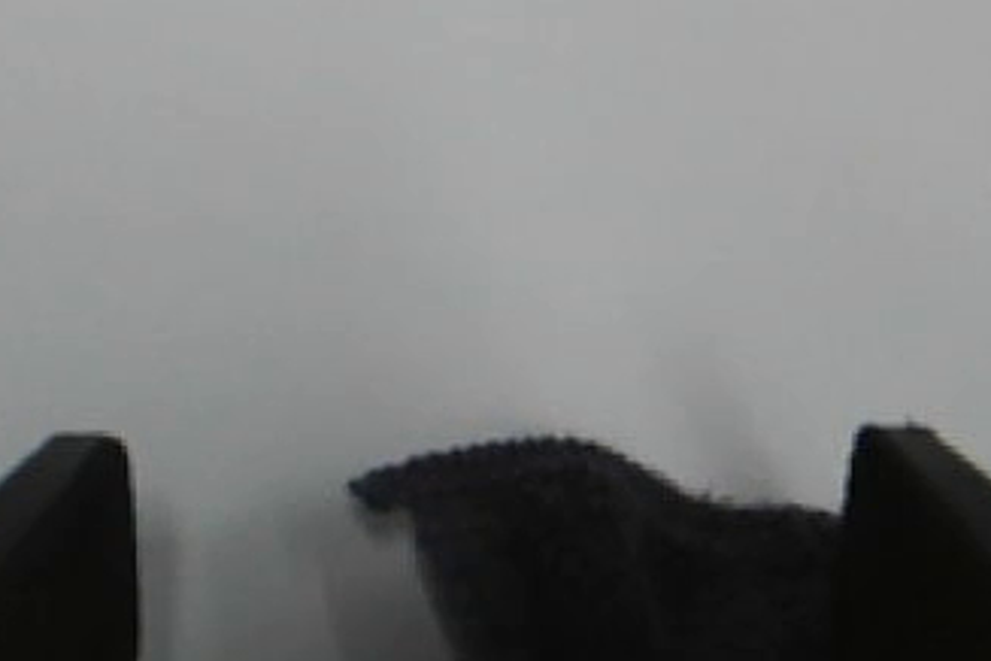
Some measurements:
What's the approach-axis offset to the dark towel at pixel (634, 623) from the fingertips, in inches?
Looks like 0.7 in.
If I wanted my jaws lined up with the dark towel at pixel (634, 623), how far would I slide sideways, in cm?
It's 1.5 cm right.
